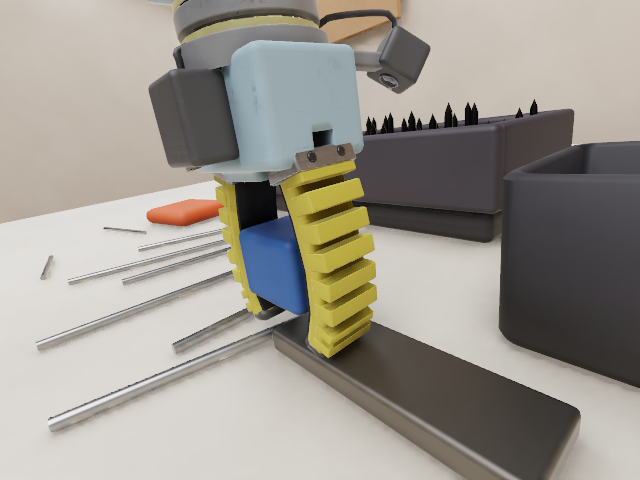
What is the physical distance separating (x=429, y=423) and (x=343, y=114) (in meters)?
0.126

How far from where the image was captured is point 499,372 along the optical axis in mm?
167

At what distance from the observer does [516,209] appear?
0.160m

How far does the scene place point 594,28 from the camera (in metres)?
1.040

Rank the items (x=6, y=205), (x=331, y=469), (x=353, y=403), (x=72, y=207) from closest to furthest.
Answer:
(x=331, y=469) → (x=353, y=403) → (x=6, y=205) → (x=72, y=207)

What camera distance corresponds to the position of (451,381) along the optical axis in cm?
14.6

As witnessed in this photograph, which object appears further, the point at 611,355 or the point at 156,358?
the point at 156,358

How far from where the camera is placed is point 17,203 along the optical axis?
1.579m

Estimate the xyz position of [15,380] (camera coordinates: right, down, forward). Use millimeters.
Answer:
(-185, 85, 211)

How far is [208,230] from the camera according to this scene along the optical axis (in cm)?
51.3

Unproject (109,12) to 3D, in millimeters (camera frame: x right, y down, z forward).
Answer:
(-1023, -1106, 1694)

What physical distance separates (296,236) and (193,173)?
2.094 m

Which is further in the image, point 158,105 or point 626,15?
point 626,15

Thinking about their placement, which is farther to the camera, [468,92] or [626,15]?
[468,92]

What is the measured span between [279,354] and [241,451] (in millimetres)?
63

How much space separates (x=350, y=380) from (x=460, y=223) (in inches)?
8.94

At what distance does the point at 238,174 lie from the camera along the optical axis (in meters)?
0.164

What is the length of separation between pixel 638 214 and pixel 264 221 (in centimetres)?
17.0

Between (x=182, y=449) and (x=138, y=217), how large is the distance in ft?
2.087

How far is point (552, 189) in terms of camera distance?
14.6cm

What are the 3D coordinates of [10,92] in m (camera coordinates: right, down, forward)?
(-1.341, -0.639, 1.510)

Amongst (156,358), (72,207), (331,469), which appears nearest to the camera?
(331,469)

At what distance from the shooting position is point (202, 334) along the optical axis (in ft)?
0.737
